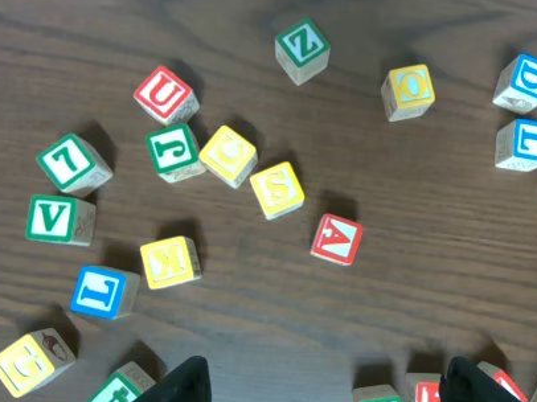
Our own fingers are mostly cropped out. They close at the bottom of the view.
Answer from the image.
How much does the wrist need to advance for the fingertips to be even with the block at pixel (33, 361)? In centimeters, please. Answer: 13.7 cm
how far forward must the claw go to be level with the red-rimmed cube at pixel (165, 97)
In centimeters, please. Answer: 23.7 cm
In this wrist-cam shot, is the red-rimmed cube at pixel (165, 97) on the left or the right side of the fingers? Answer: Left
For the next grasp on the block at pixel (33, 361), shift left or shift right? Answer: Left
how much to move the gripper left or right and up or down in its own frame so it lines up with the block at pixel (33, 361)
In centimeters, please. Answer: 18.5 cm left, then 12.4 cm down
